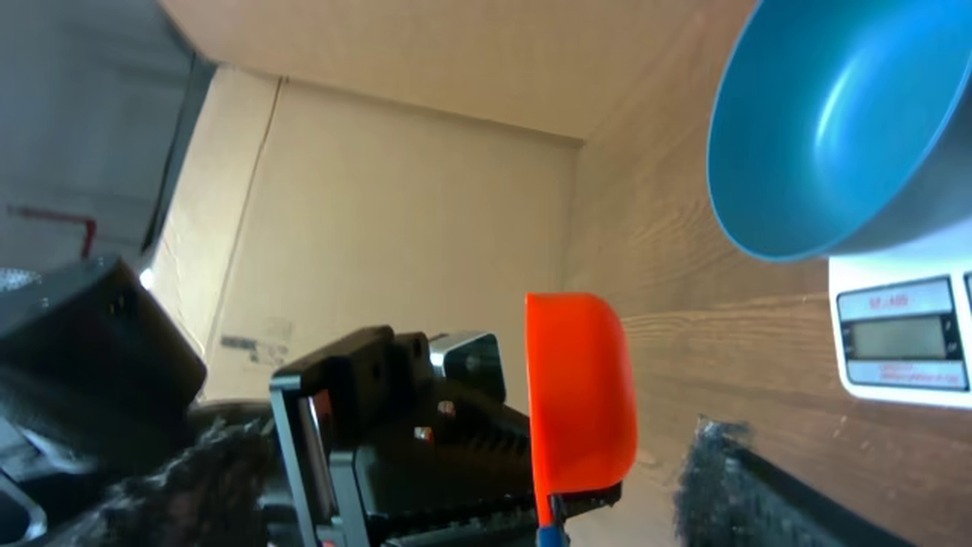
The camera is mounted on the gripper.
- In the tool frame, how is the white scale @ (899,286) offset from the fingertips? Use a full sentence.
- In the gripper frame, the offset from the fingertips to the white scale @ (899,286) is 22.6 cm to the right, 4.7 cm down and 16.8 cm forward.
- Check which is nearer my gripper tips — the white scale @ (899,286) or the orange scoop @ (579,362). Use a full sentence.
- Relative to the fingertips, the closer of the white scale and the orange scoop is the orange scoop.
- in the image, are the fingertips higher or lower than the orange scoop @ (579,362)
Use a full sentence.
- In the image, the fingertips appear lower than the orange scoop @ (579,362).
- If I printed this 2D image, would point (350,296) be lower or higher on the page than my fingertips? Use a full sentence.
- Point (350,296) is higher in the 2D image.
